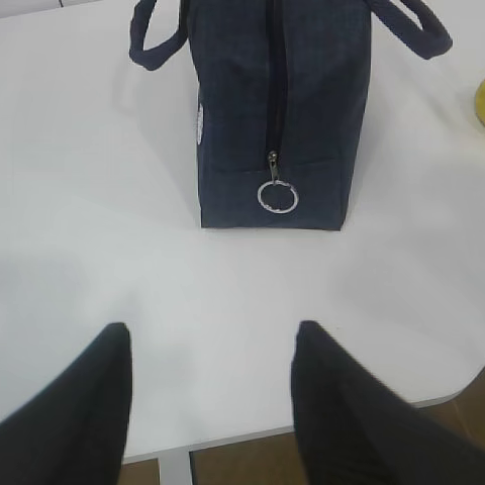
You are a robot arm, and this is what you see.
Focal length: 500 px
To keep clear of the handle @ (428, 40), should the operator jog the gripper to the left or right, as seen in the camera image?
Left

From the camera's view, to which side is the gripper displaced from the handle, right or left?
Left

